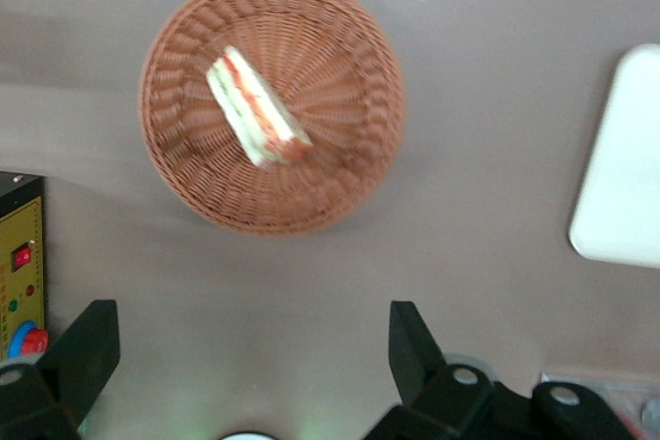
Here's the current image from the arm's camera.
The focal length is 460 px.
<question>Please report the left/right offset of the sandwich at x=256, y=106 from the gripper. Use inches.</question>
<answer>0.9 in left</answer>
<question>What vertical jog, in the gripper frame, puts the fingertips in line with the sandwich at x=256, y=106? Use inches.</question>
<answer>2.1 in up</answer>
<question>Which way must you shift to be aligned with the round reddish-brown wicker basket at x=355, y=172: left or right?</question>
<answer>right</answer>
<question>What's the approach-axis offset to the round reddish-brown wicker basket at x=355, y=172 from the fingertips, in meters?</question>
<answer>0.383 m</answer>
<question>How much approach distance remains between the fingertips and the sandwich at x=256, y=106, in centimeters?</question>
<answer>31.6 cm</answer>
